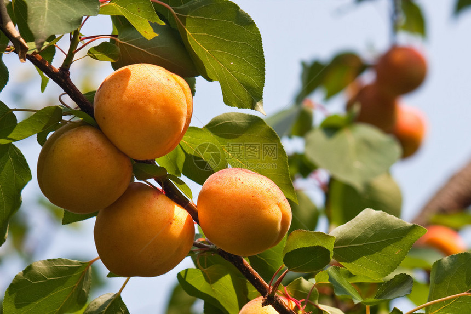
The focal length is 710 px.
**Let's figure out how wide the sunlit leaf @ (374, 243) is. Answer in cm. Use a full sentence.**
To fit around the sunlit leaf @ (374, 243), the fingers should spread 4.5 centimeters.

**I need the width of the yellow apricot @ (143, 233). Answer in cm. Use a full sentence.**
Side to side, the width of the yellow apricot @ (143, 233) is about 4.4 centimeters.

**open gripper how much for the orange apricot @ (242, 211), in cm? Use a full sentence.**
Side to side, the width of the orange apricot @ (242, 211) is about 4.3 centimeters.

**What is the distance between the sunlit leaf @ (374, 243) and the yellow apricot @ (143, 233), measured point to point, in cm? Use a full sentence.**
The distance separating the sunlit leaf @ (374, 243) and the yellow apricot @ (143, 233) is roughly 11.3 centimeters.

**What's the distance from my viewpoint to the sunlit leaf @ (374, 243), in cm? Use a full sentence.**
The camera sees the sunlit leaf @ (374, 243) at a depth of 34.1 centimeters.

